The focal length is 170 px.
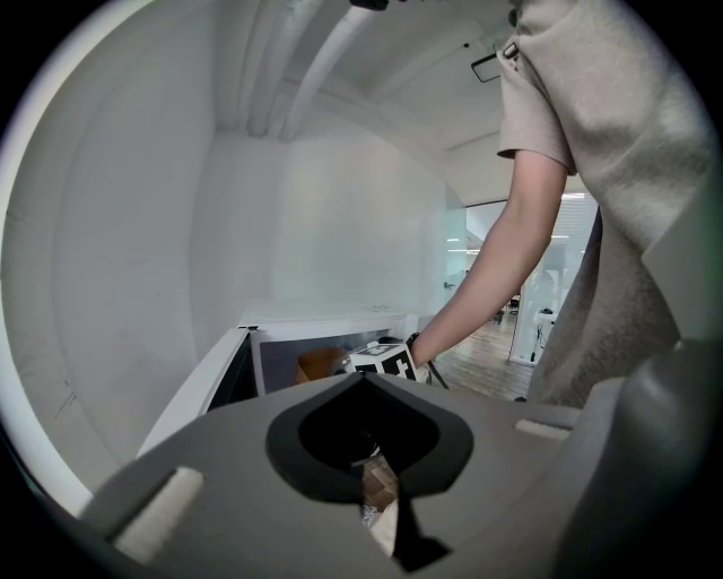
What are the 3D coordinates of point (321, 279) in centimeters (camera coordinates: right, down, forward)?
(-28.0, -5.6, 119.0)

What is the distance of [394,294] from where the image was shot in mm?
1563

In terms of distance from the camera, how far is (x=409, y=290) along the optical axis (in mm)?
1667

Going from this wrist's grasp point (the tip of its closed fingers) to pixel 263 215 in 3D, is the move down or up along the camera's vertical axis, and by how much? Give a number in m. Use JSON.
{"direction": "up", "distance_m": 0.519}

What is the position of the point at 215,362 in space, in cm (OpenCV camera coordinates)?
(-13.9, 7.1, 12.5)

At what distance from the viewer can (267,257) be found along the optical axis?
995mm

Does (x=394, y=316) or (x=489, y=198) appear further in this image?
(x=489, y=198)

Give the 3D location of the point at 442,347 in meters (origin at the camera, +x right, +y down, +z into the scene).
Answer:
(0.134, 0.099, 0.256)

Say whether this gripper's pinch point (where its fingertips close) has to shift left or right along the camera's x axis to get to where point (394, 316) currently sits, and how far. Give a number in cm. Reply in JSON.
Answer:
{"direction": "right", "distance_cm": 6.9}

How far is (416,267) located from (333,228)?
0.946 m

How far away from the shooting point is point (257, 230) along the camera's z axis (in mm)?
947

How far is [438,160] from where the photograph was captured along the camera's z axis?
2033 millimetres

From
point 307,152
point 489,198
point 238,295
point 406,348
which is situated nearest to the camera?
point 406,348

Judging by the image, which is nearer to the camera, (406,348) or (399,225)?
(406,348)

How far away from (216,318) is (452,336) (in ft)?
3.917

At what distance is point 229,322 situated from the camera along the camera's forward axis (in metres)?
0.891

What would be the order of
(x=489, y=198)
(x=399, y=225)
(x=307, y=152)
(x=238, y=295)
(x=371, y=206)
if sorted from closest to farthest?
1. (x=238, y=295)
2. (x=307, y=152)
3. (x=371, y=206)
4. (x=399, y=225)
5. (x=489, y=198)

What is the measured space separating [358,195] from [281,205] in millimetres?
625

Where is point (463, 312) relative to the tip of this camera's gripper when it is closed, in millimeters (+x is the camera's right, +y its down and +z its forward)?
(152, -15, 129)

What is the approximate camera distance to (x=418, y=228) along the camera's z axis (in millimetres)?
1704

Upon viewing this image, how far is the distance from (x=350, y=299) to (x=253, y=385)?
43.65 inches

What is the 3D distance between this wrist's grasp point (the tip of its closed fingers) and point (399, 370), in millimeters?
138

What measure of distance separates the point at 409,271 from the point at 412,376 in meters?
1.511

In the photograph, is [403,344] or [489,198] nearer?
[403,344]

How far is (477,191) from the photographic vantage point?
2.115 metres

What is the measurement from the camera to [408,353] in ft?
0.805

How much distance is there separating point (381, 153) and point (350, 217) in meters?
0.838
